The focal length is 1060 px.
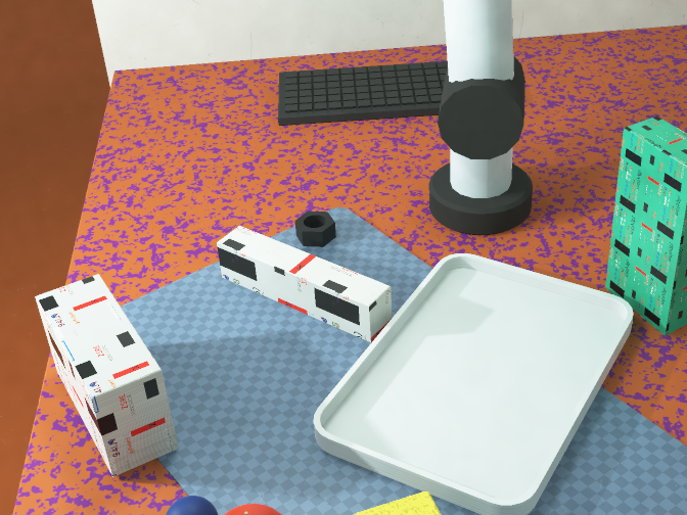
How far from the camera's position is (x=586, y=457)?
882 mm

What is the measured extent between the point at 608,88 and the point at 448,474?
720 mm

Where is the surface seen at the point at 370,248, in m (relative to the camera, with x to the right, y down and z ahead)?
(0.029, -0.009, 1.138)

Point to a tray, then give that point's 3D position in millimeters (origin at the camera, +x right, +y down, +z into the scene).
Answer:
[476,383], at (121, 115, 957)

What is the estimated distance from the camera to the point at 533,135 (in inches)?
51.82

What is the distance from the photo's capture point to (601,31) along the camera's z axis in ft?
5.065

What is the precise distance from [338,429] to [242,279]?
9.21 inches

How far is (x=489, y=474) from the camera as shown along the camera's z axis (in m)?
0.870

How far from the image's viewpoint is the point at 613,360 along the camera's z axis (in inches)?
38.13

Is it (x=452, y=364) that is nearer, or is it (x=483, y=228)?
(x=452, y=364)

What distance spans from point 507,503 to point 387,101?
67.9 centimetres

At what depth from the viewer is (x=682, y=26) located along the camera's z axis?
1.545 meters

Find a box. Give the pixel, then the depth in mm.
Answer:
[108, 374], 861 mm

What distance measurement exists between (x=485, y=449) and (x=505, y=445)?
0.71 inches

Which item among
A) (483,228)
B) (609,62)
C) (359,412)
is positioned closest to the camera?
(359,412)

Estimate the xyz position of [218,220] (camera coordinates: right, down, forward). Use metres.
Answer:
(-0.142, -0.042, 1.204)

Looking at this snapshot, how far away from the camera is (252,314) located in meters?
1.060

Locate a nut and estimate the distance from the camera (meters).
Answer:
(315,229), 1.138 meters

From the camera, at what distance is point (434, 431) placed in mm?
912

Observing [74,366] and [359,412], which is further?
[359,412]
